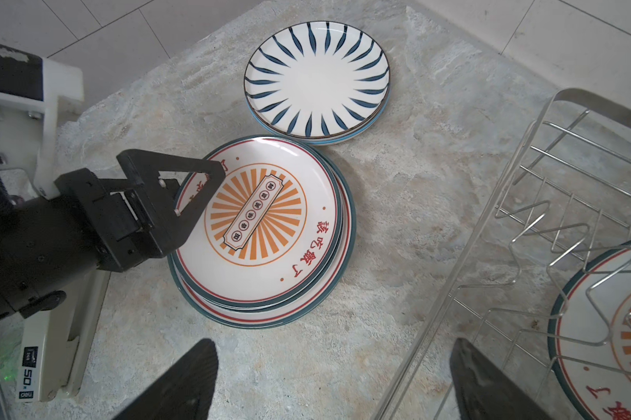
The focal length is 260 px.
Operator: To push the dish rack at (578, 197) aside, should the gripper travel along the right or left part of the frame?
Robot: right
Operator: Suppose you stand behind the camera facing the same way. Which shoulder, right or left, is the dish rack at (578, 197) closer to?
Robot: right
